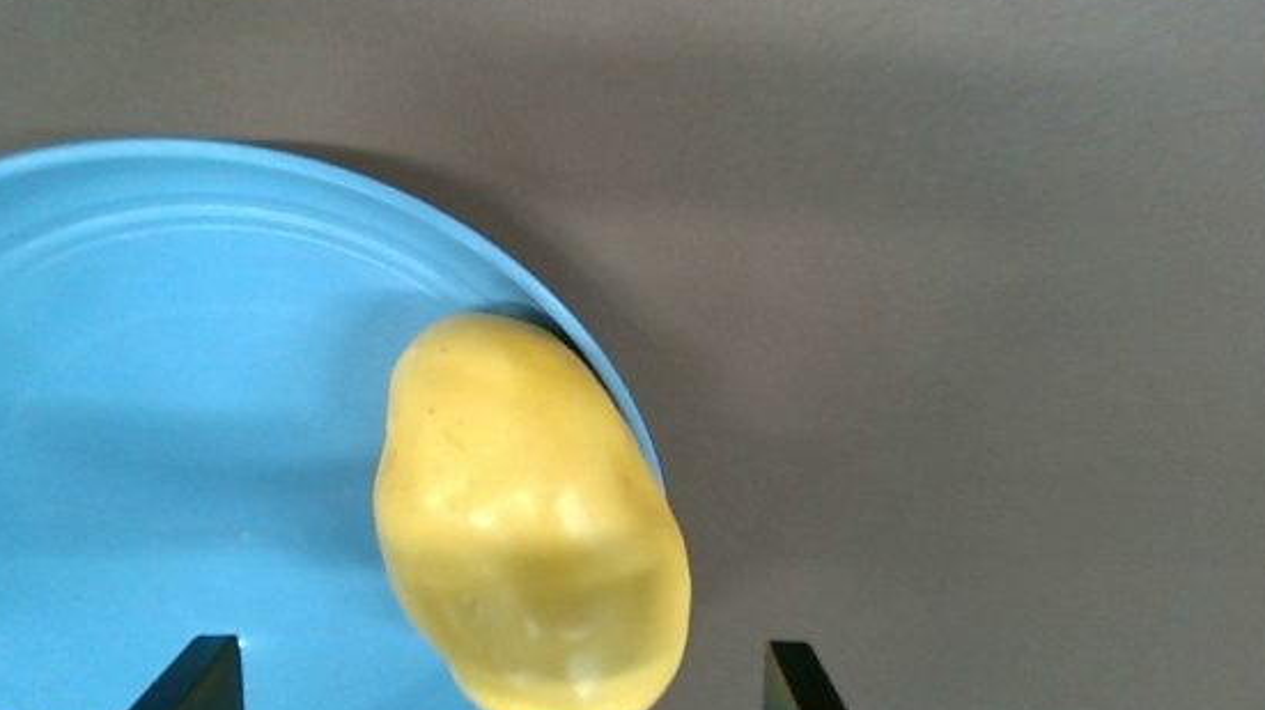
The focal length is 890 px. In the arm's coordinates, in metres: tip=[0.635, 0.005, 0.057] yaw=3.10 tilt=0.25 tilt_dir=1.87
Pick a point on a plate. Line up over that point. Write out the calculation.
Plate: pixel (86, 449)
Where the gripper would land: (512, 658)
Error right in the image ≈ -0.095 m
Error up in the image ≈ 0.019 m
Image right, in the arm's axes = (cos(yaw), sin(yaw)) = (cos(3.10), sin(3.10)) = (-0.999, 0.042)
Image up, in the arm's axes = (-sin(yaw), cos(yaw)) = (-0.042, -0.999)
Move = error right * image right + error up * image up = -0.095 * (-0.999, 0.042) + 0.019 * (-0.042, -0.999) = (0.094, -0.023) m
Target = tip + move = (0.635, 0.005) + (0.094, -0.023) = (0.729, -0.018) m
Distance to move = sqrt(0.094^2 + (-0.023)^2) = 0.097 m
Lined up already (within 0.02 m)? 0.097 >= 0.02, so no
